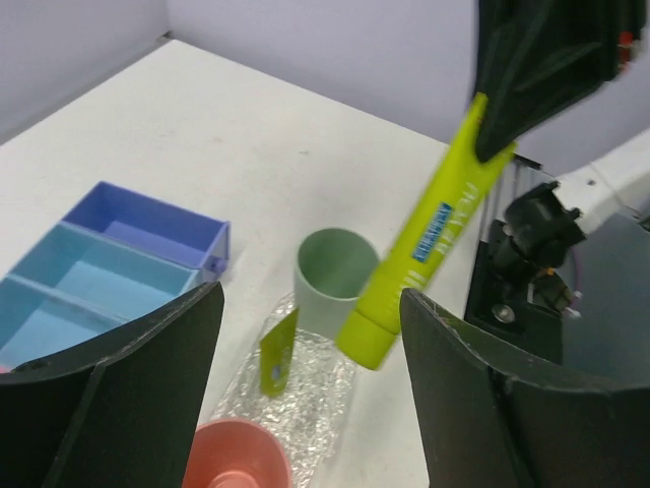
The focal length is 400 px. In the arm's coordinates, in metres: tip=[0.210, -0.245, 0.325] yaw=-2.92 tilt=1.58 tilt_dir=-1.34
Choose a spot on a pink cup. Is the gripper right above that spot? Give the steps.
Pink cup: at (236, 452)
Going straight down, the gripper lands at: (274, 430)
Error right in the image ≈ -0.028 m
Error up in the image ≈ -0.004 m
Image right, in the arm's axes = (cos(yaw), sin(yaw)) = (cos(-2.92), sin(-2.92)) = (-0.976, -0.220)
Image up, in the arm's axes = (-sin(yaw), cos(yaw)) = (0.220, -0.976)
Move = error right * image right + error up * image up = -0.028 * (-0.976, -0.220) + (-0.004) * (0.220, -0.976) = (0.026, 0.010) m
Target = tip + move = (0.210, -0.245) + (0.026, 0.010) = (0.236, -0.235) m
Length of the move = sqrt(0.026^2 + 0.010^2) = 0.028 m
Lined up (within 0.02 m)? 0.028 >= 0.02, so no
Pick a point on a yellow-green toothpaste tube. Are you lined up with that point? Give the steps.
Yellow-green toothpaste tube: at (461, 182)
Going straight down, the gripper lands at: (274, 430)
Error right in the image ≈ 0.074 m
Error up in the image ≈ 0.075 m
Image right, in the arm's axes = (cos(yaw), sin(yaw)) = (cos(-2.92), sin(-2.92)) = (-0.976, -0.220)
Image up, in the arm's axes = (-sin(yaw), cos(yaw)) = (0.220, -0.976)
Move = error right * image right + error up * image up = 0.074 * (-0.976, -0.220) + 0.075 * (0.220, -0.976) = (-0.056, -0.089) m
Target = tip + move = (0.210, -0.245) + (-0.056, -0.089) = (0.154, -0.334) m
Length of the move = sqrt((-0.056)^2 + (-0.089)^2) = 0.105 m
Lined up (within 0.02 m)? 0.105 >= 0.02, so no
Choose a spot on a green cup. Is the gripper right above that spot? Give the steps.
Green cup: at (337, 261)
Going straight down, the gripper lands at: (274, 430)
Error right in the image ≈ 0.054 m
Error up in the image ≈ 0.191 m
Image right, in the arm's axes = (cos(yaw), sin(yaw)) = (cos(-2.92), sin(-2.92)) = (-0.976, -0.220)
Image up, in the arm's axes = (-sin(yaw), cos(yaw)) = (0.220, -0.976)
Move = error right * image right + error up * image up = 0.054 * (-0.976, -0.220) + 0.191 * (0.220, -0.976) = (-0.011, -0.198) m
Target = tip + move = (0.210, -0.245) + (-0.011, -0.198) = (0.199, -0.443) m
Length of the move = sqrt((-0.011)^2 + (-0.198)^2) = 0.198 m
Lined up (within 0.02 m)? 0.198 >= 0.02, so no
